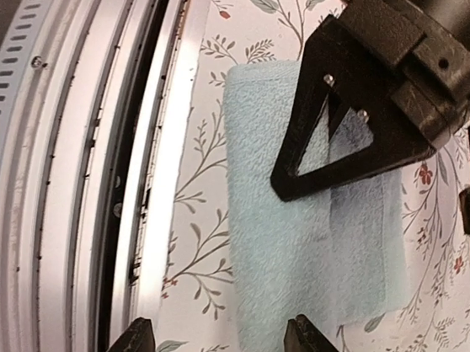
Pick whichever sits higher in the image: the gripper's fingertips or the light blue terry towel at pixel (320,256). the light blue terry towel at pixel (320,256)
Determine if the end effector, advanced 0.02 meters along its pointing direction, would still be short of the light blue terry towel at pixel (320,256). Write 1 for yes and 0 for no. 1
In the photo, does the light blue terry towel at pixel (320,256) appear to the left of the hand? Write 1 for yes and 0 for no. 0
